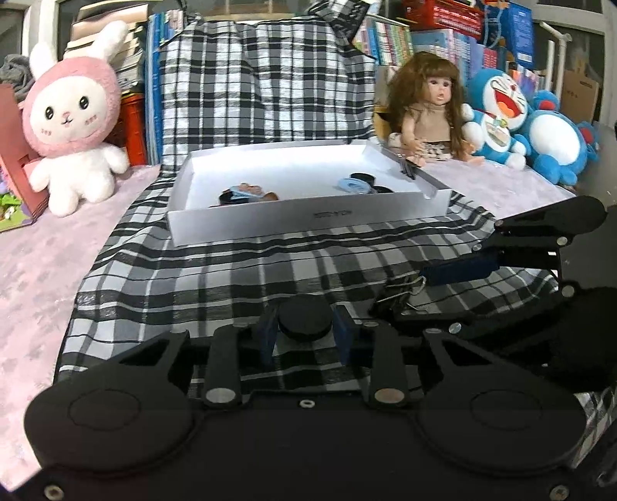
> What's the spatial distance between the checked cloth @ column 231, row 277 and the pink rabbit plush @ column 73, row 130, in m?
0.33
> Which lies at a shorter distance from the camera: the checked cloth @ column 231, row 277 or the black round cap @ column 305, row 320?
black round cap
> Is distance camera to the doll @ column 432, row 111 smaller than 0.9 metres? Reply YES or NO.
YES.
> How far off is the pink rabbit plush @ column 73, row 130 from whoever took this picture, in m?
0.28
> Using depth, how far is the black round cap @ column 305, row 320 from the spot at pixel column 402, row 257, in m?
0.11
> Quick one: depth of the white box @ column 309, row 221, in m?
0.27
